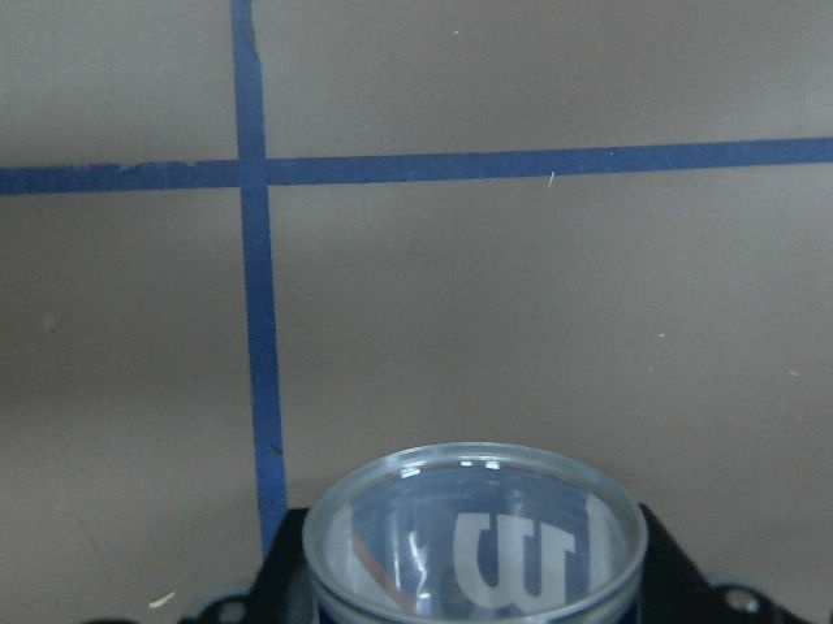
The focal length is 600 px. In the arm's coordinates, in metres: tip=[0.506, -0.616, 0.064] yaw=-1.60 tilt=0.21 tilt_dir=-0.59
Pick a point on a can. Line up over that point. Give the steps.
Can: at (456, 532)
Spot straight below the gripper: (436, 485)
Offset right in the picture ≈ 0.009 m
Offset up in the picture ≈ -0.022 m
Picture right, in the arm's axes = (cos(yaw), sin(yaw)) = (cos(-1.60), sin(-1.60)) = (-0.029, -1.000)
Picture up, in the arm's axes = (-sin(yaw), cos(yaw)) = (1.000, -0.029)
Move = offset right * picture right + offset up * picture up = 0.009 * (-0.029, -1.000) + (-0.022) * (1.000, -0.029) = (-0.022, -0.008) m
Target = tip + move = (0.506, -0.616) + (-0.022, -0.008) = (0.484, -0.624) m
Length of the move = sqrt((-0.022)^2 + (-0.008)^2) = 0.023 m
Lined up before the move (within 0.02 m)? 0.023 >= 0.02, so no
